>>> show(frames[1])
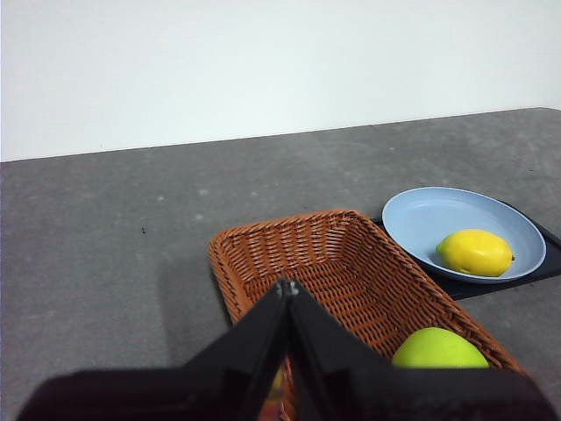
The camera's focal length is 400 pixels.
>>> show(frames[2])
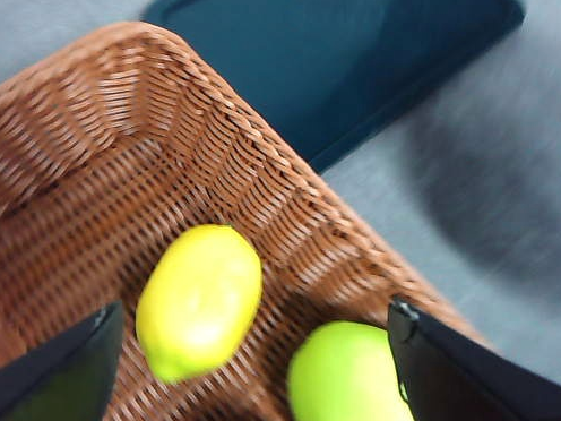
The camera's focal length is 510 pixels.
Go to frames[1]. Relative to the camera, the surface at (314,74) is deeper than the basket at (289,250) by 13.6 in.
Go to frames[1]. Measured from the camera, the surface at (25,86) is 26.1 in away.
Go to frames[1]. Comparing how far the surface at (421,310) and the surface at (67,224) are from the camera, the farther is the surface at (67,224).
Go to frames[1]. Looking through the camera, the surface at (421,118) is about 37.9 in away.
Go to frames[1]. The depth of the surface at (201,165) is 28.5 in.
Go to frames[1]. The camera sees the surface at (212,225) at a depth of 22.3 in.
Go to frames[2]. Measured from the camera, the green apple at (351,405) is 8.6 in away.
